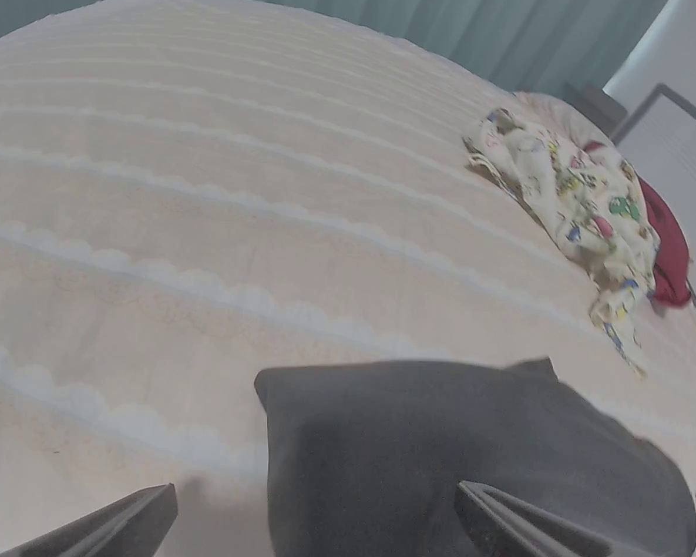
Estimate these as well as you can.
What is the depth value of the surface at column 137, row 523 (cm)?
5.2 centimetres from the camera.

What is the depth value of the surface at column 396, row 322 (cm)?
17.8 centimetres from the camera.

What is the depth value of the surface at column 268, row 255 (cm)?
17.6 centimetres from the camera.

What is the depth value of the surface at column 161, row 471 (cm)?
9.1 centimetres from the camera.

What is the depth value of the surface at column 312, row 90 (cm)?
35.9 centimetres from the camera.

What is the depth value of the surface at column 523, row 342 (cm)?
21.1 centimetres from the camera.

